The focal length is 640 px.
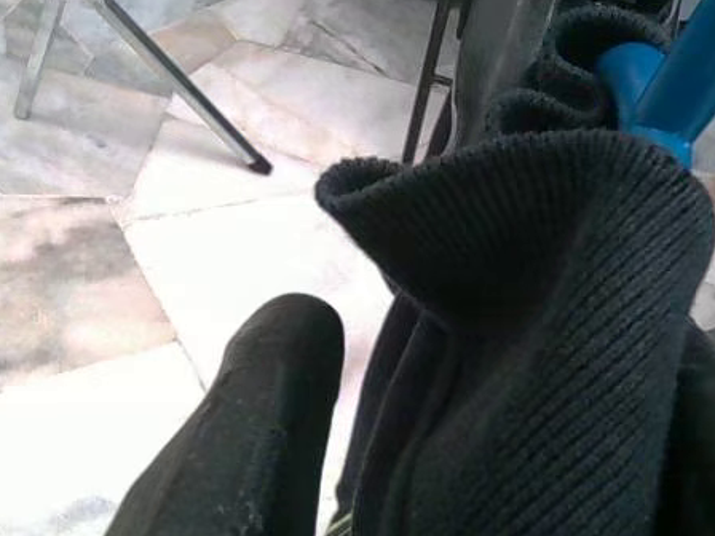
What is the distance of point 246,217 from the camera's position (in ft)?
3.458

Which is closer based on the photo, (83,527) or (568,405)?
(568,405)

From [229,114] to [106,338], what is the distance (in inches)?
18.05

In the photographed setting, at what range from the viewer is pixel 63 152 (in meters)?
1.110

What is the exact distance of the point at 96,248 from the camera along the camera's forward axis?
1.017 m

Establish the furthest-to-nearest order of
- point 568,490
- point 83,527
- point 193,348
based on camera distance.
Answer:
point 193,348, point 83,527, point 568,490

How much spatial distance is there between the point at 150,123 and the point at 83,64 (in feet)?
0.633

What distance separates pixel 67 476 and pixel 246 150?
551 mm

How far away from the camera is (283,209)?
1064 mm

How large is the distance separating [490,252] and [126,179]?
1097 mm

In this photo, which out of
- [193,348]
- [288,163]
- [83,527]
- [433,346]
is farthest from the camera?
[288,163]

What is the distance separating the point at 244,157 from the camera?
1.084 meters

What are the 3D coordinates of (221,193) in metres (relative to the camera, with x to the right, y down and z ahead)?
(-0.220, -0.119, 1.077)

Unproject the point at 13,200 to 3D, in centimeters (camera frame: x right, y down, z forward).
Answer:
(-53.6, -10.4, 105.8)

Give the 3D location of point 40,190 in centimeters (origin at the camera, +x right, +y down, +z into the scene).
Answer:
(-49.9, -12.0, 106.9)

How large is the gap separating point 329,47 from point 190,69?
0.263 m

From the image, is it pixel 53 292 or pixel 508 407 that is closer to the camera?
pixel 508 407

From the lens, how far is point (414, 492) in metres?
0.070

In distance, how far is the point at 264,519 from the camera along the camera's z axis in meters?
0.060

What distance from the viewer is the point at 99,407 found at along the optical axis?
0.885 meters

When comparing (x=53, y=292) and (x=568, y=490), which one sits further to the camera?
(x=53, y=292)

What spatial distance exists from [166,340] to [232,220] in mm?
223

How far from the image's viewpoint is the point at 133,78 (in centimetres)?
120.4
